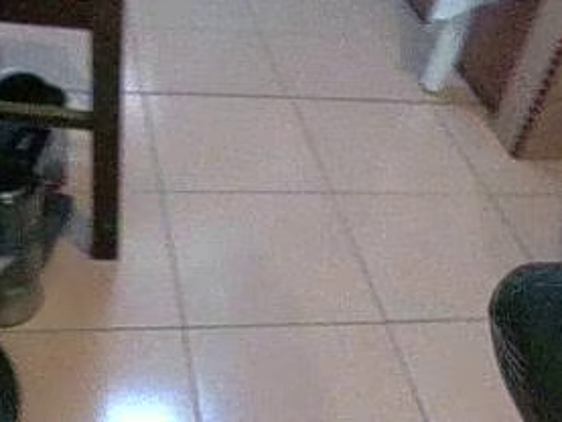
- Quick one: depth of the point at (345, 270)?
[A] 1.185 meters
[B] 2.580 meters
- A
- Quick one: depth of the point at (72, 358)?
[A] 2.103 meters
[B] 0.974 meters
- B
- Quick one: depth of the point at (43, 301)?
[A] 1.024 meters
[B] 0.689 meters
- A
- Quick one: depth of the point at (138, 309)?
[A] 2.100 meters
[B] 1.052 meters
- B
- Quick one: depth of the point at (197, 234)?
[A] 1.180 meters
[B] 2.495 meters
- A
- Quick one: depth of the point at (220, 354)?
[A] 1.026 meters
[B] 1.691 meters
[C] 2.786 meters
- A
